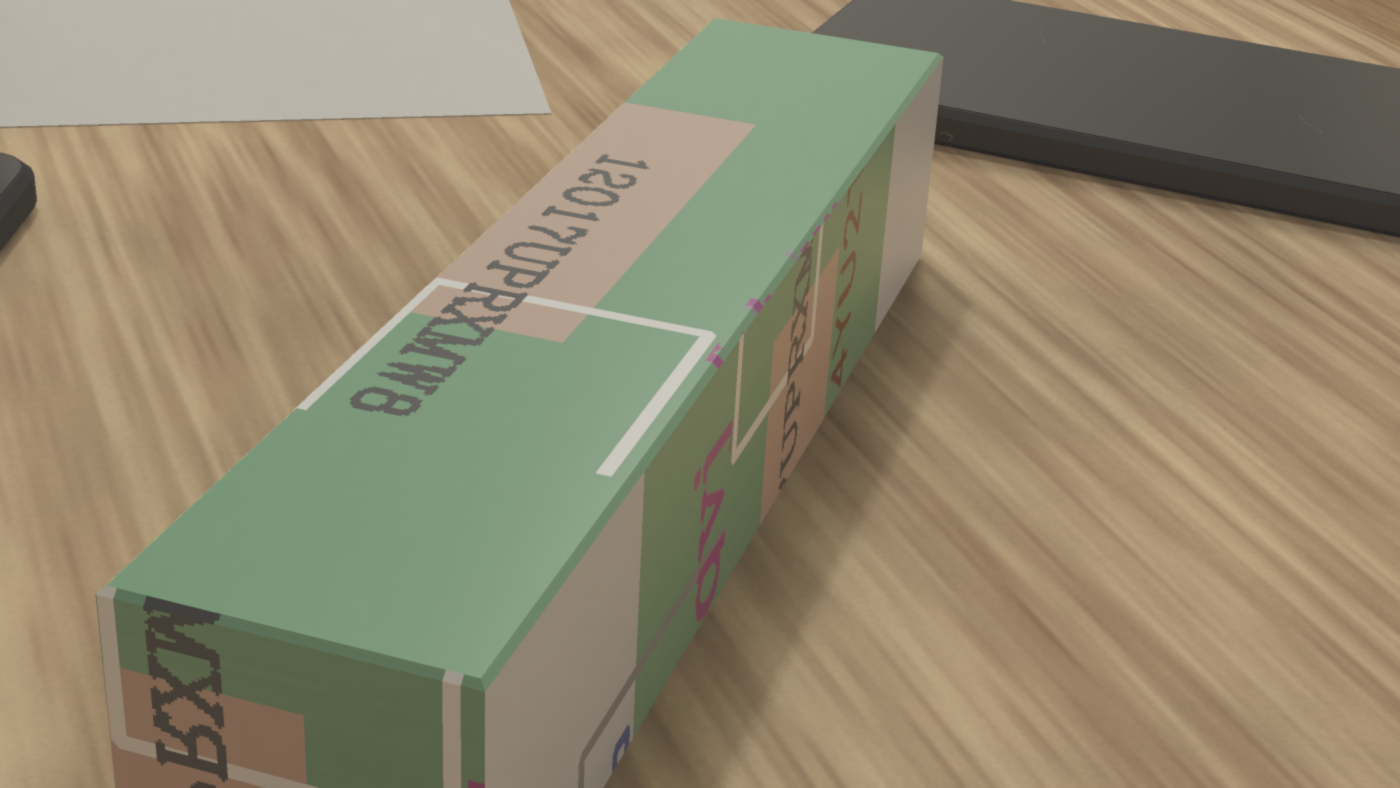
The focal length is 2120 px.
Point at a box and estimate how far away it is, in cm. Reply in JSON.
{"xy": [539, 448], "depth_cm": 23.4}
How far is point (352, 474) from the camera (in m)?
0.227
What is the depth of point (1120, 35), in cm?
46.3
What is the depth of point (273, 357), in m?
0.330
